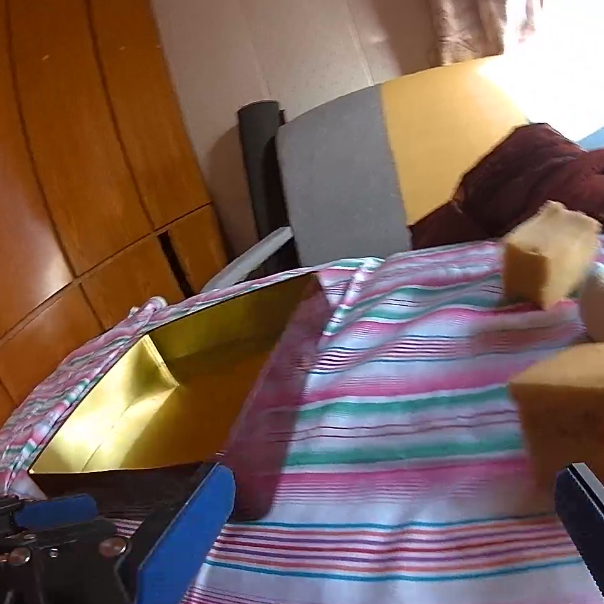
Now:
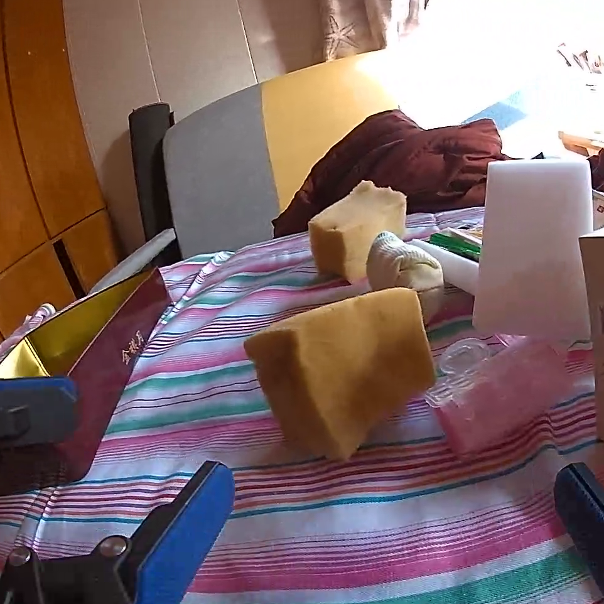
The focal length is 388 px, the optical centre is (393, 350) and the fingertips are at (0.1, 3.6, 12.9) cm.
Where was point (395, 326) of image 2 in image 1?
out of view
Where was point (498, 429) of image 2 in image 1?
out of view
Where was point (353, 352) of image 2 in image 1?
out of view
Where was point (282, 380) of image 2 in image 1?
[580, 435]
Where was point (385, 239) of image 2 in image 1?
[603, 273]
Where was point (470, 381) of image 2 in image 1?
out of view
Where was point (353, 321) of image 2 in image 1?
out of view
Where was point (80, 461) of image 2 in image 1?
[258, 497]
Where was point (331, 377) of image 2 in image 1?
out of view
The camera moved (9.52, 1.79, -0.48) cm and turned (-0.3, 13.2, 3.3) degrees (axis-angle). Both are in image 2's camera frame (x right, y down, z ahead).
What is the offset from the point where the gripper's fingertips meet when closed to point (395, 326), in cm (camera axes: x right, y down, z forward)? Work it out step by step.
Match in image 1: out of view, so can't triangulate
Depth ≈ 17.4 cm
Right of the camera = (x - centre x) × depth / focal length = (395 - 393) × 17.4 / 388 = 0.1 cm
Down from the camera = (y - centre y) × depth / focal length = (326 - 350) × 17.4 / 388 = -1.1 cm
From the fingertips = (right, down, depth) - fingertips = (0.1, -1.1, 17.4) - (0.1, 3.6, 12.9) = (0.0, -4.7, 4.5) cm
Is that point where the fingertips would close? no
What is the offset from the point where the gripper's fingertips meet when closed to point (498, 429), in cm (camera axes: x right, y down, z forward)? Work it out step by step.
Match in image 1: out of view, so can't triangulate
Depth ≈ 16.4 cm
Right of the camera ≈ 4.6 cm
Down from the camera ≈ 3.5 cm
From the fingertips = (right, down, depth) - fingertips = (4.6, 3.5, 16.4) - (0.1, 3.6, 12.9) = (4.5, -0.1, 3.5) cm
Is that point where the fingertips would close? no
